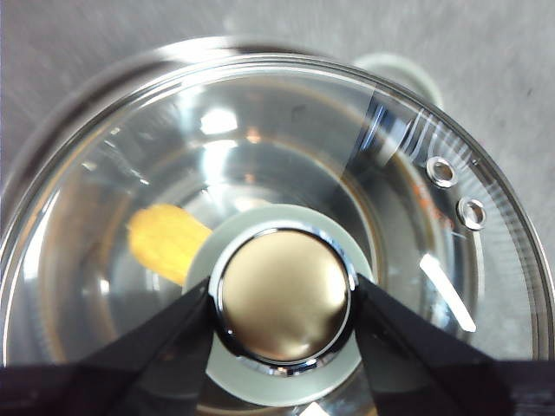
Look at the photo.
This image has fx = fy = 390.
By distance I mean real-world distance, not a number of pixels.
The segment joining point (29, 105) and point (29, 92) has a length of 1.3 centimetres.
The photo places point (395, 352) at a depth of 9.0 centimetres.
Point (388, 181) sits 22.8 centimetres from the camera.
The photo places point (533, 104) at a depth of 41.5 centimetres.
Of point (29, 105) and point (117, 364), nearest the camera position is point (117, 364).
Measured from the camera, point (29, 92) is 35.2 centimetres away.
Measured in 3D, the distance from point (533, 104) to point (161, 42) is 38.1 centimetres.
